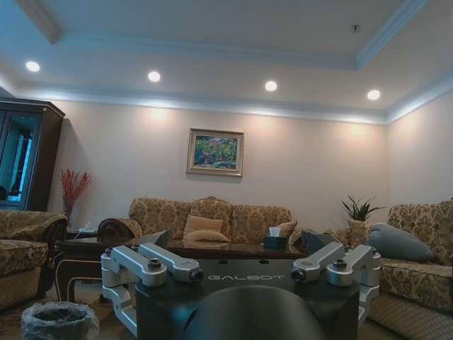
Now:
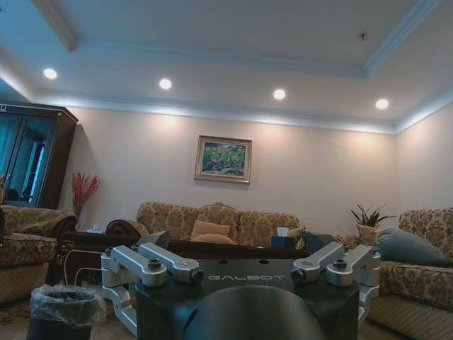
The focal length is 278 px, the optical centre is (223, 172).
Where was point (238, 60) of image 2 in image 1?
[228, 52]
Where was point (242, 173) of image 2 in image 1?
[234, 166]
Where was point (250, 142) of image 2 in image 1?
[242, 134]
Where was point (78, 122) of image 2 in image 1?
[65, 117]
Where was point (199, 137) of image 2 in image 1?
[190, 130]
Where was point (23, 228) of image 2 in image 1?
[12, 233]
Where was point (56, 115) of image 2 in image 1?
[42, 110]
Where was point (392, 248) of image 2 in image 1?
[381, 244]
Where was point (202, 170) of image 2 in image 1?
[194, 164]
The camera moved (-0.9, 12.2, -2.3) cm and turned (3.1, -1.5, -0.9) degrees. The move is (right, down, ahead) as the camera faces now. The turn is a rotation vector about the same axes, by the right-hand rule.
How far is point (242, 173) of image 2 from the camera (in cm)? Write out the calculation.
Same point in image 1: (234, 166)
Lens distortion: small
Without the rotation = (234, 166) rotated by (-3.1, 1.5, 0.9) degrees = (241, 181)
Parallax in y = 181 - 173 = 8 px, too small to triangulate
Estimated depth ~ 398.6 cm
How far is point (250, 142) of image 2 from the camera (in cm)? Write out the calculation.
Same point in image 1: (242, 134)
Lens distortion: small
Without the rotation = (242, 134) rotated by (-3.1, 1.5, 0.9) degrees = (250, 150)
Parallax in y = 150 - 142 = 8 px, too small to triangulate
Estimated depth ~ 409.7 cm
